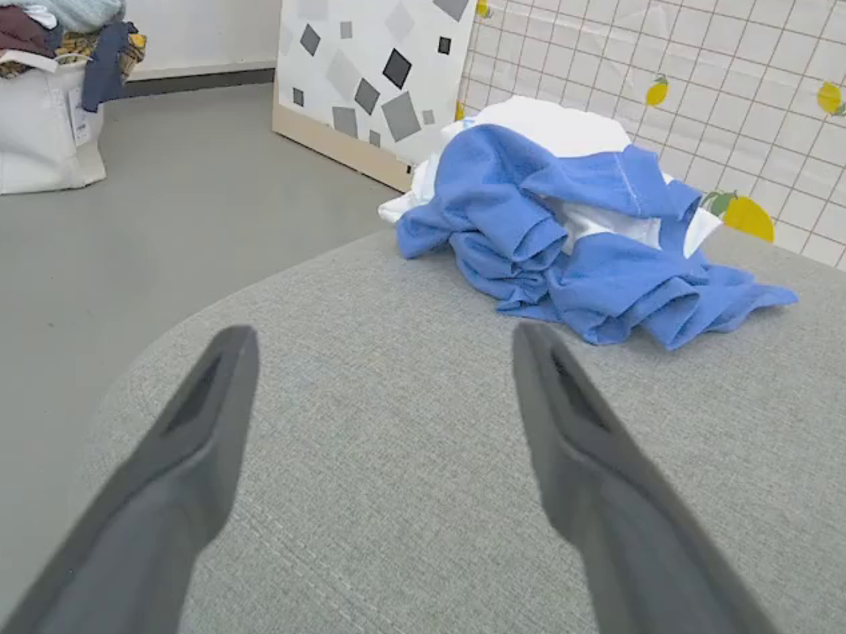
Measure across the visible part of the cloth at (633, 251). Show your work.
Real size ≈ 23.3 cm
Opposite edges: (435, 182), (783, 304)
Size in pixels = √((783 - 435)² + (304 - 182)²) = 369 px
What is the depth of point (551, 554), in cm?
25.7
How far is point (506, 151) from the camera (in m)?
0.39
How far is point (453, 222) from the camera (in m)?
0.40
